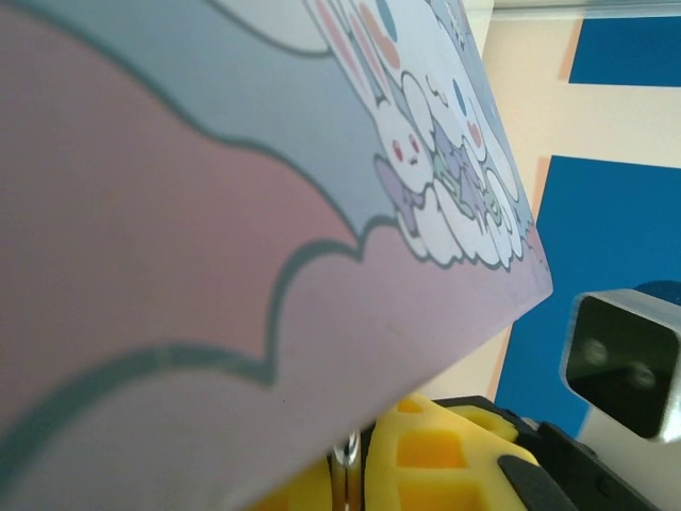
[request] How far does the camera sit from the point at x=598, y=216, in centimeters?
[reply] 60.0 cm.
[request] Tell me how far into the scene the point at x=648, y=285 sits, measured from the camera. Give it in centimeters.
[reply] 57.0 cm.
[request] The point at x=579, y=175 is how far from the camera, in centimeters?
[reply] 61.4 cm.
[request] what is distance of the point at x=637, y=64 to the camera
Give it in centimeters.
[reply] 59.6 cm.
[request] Distance between the point at x=598, y=216 and the point at x=510, y=46 please
Give it in centimeters.
[reply] 30.3 cm.
[request] The point at x=452, y=386 and the point at x=541, y=50: distance, in centimeters?
[reply] 54.5 cm.
[request] Please tell me the depth of the point at x=452, y=386 as seen from the camera. Give it in centimeters.
[reply] 66.1 cm.
[request] Is distance camera to the point at x=541, y=50 smaller than 30 cm?
[reply] No.
